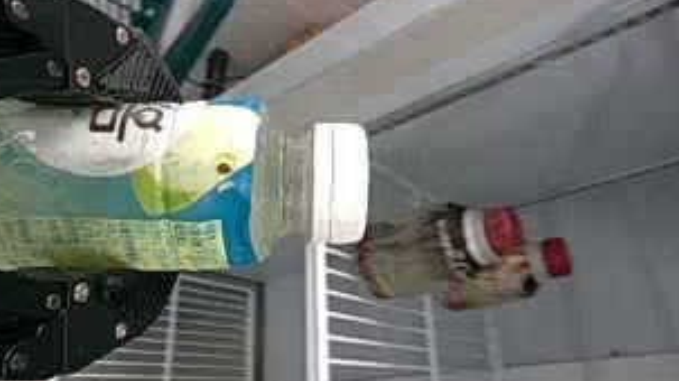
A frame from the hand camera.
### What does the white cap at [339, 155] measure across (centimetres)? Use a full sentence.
The span of the white cap at [339, 155] from edge to edge is 1.8 cm.

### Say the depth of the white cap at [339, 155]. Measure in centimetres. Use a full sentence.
The distance from the camera to the white cap at [339, 155] is 15.8 cm.

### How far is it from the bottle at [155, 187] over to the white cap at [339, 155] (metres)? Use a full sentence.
The segment joining the bottle at [155, 187] and the white cap at [339, 155] has a length of 0.057 m.

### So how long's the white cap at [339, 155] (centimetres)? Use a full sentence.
Based on the photo, the length of the white cap at [339, 155] is estimated at 4.0 cm.

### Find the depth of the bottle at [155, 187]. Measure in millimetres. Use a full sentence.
The camera sees the bottle at [155, 187] at a depth of 141 mm.

